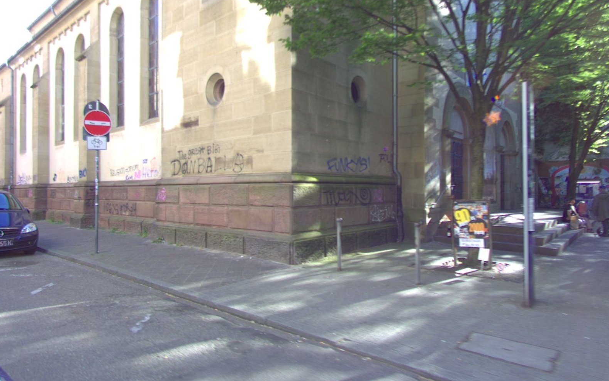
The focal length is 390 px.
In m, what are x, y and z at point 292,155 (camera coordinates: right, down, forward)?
(-0.23, -0.68, 7.60)

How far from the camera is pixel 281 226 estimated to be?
300 inches

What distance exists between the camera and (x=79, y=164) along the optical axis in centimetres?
1483

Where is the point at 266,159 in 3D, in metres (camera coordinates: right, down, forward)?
(-0.80, -0.63, 8.07)

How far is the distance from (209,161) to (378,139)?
171 inches

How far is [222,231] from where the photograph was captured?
8.85 meters

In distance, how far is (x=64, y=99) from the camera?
17246 millimetres

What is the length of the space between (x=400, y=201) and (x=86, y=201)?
37.2 ft

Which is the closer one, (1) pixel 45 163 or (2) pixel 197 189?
(2) pixel 197 189

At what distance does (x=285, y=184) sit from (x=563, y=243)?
7218 mm

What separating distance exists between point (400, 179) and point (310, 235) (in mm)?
3982

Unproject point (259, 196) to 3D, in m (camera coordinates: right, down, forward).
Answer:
(-0.93, 0.12, 7.99)

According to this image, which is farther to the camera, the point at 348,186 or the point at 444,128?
the point at 444,128

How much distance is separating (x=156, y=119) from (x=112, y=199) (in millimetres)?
3475

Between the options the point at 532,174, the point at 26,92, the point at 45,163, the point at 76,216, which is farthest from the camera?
the point at 26,92

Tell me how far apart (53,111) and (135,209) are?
9.59 meters

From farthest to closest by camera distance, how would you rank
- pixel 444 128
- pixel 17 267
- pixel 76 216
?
pixel 76 216
pixel 444 128
pixel 17 267

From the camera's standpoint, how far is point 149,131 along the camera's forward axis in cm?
1228

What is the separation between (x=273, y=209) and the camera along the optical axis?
776cm

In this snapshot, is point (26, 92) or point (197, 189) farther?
point (26, 92)

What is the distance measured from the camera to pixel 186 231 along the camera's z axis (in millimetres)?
9683

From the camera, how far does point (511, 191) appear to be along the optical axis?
1769 cm

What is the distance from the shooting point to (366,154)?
969cm
